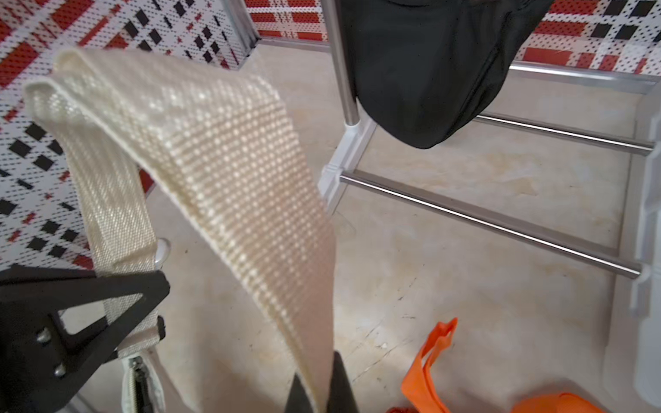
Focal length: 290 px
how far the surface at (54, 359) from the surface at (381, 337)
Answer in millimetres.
It's about 316 millimetres.
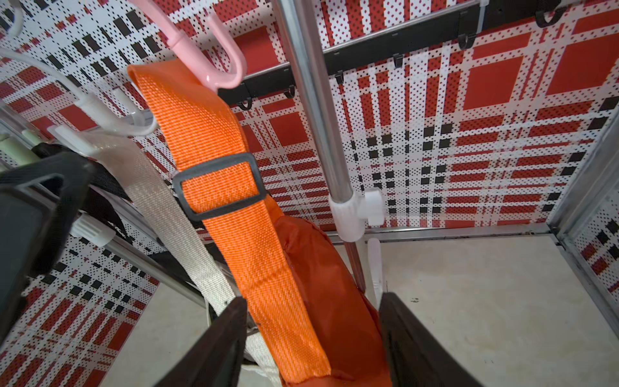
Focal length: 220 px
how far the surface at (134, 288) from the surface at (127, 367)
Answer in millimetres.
It's about 231 millimetres.
